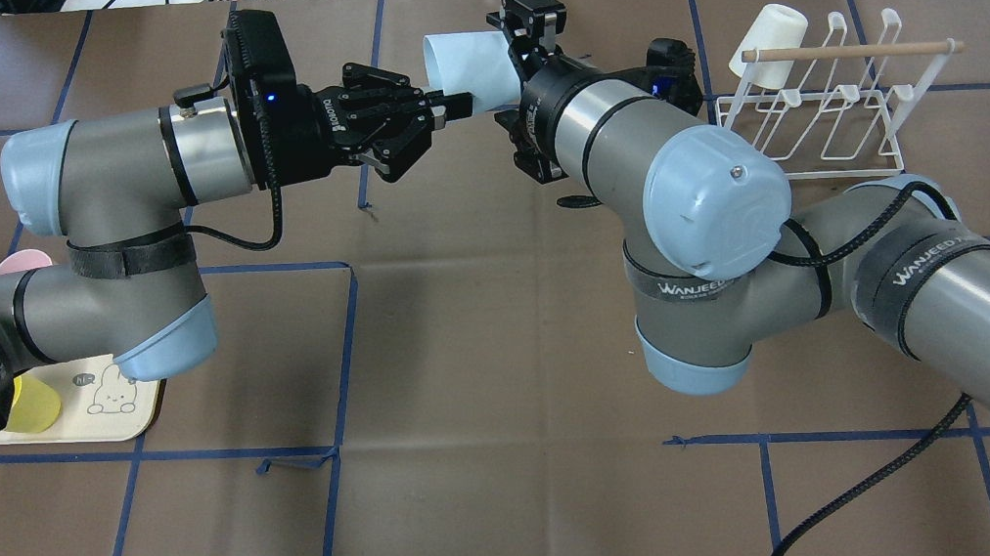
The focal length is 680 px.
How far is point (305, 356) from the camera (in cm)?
84.9
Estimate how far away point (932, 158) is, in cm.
91.0
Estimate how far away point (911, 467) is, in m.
0.753
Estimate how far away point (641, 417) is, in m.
0.794
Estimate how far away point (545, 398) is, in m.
0.806
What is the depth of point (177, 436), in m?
0.812
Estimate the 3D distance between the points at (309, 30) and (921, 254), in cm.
95.8
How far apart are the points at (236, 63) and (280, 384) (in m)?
0.482
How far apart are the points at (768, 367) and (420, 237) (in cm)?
46.5
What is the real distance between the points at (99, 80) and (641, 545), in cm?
102.4
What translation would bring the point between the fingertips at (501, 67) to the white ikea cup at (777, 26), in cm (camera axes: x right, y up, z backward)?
32.3, 11.0, -20.7
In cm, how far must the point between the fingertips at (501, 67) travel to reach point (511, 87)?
2.8
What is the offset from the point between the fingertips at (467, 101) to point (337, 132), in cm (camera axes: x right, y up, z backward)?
-9.5, -3.7, 5.4
